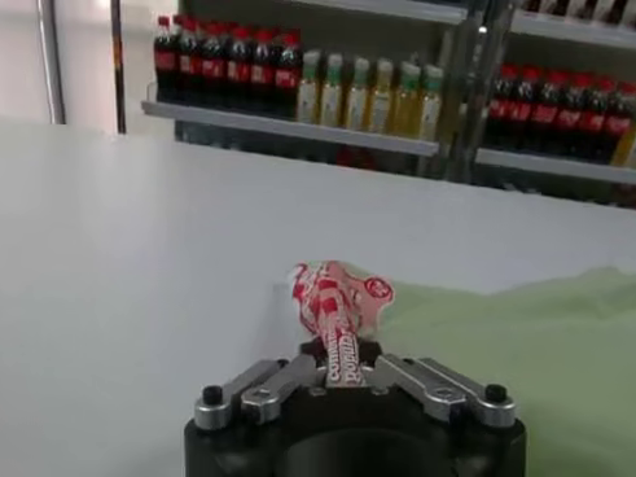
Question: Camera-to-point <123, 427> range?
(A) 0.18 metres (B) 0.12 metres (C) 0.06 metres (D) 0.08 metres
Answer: A

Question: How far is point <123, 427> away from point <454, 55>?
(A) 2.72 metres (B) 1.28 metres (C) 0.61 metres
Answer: B

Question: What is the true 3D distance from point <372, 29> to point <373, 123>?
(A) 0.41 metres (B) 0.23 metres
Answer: A

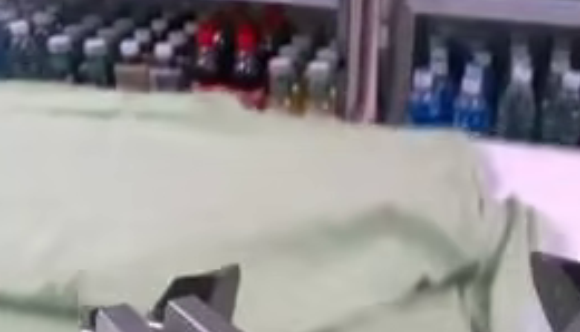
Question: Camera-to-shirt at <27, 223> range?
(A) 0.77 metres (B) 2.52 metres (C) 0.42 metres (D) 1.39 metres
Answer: C

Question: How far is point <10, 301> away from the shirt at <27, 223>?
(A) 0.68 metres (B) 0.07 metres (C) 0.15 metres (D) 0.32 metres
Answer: B

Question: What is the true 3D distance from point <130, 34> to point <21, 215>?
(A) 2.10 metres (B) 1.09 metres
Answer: B

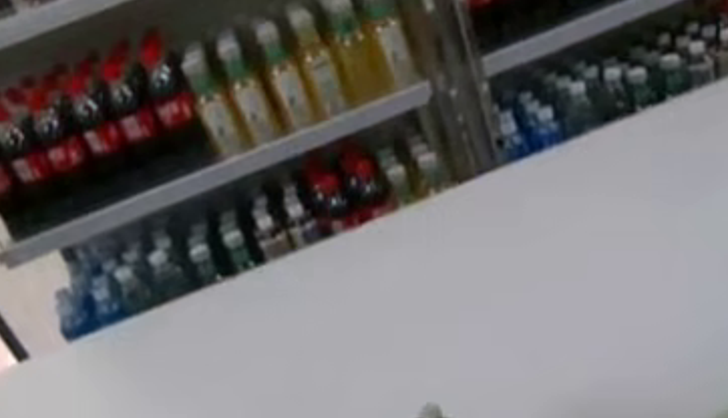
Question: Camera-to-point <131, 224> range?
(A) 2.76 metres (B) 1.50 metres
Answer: B

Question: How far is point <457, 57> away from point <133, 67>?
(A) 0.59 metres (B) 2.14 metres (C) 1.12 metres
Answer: A

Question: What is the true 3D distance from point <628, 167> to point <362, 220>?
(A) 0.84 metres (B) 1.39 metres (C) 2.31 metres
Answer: A

